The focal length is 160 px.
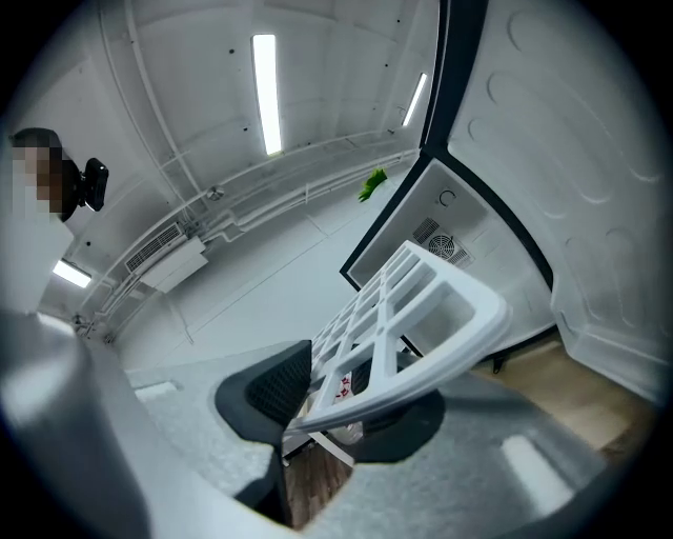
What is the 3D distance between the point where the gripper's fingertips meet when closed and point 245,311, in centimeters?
233.5

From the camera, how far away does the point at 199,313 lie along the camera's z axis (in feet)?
6.117

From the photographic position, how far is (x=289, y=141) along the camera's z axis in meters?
2.341

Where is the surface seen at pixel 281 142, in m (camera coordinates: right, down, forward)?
(-0.601, -1.373, 1.459)

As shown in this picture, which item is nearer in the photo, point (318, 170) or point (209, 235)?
point (209, 235)

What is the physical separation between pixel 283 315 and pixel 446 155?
7.297ft

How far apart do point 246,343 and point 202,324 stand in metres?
0.754

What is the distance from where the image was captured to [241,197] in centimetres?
209.8

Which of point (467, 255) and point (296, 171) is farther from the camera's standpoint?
point (296, 171)

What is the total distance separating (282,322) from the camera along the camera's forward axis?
2.002m

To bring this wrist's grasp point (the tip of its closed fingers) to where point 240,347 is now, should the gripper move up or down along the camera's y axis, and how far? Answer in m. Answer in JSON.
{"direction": "down", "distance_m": 1.030}

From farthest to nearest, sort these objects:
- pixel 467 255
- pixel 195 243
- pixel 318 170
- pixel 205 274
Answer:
1. pixel 318 170
2. pixel 205 274
3. pixel 195 243
4. pixel 467 255

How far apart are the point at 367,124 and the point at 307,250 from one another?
3.405 meters

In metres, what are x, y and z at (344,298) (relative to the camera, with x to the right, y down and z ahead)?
(0.130, 0.465, 2.245)

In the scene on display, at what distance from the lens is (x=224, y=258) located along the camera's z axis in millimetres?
2266

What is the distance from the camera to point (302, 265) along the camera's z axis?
2.395m

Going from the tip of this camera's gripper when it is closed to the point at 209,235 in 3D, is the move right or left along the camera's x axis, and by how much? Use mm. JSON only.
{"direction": "left", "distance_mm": 1657}

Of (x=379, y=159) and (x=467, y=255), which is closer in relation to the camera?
(x=467, y=255)

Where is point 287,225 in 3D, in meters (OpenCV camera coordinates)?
(-0.834, -0.703, 2.671)

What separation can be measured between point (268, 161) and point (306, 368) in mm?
2252

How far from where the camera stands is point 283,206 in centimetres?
225.1

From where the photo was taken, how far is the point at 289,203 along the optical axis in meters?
2.289

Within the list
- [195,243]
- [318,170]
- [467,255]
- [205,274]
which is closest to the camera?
[467,255]

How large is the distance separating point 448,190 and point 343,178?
8.999ft

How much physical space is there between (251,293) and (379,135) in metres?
4.489

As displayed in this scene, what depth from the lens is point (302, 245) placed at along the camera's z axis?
100.15 inches

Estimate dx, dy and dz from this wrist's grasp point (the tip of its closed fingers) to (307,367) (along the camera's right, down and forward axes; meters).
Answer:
(-0.011, 0.013, -0.014)
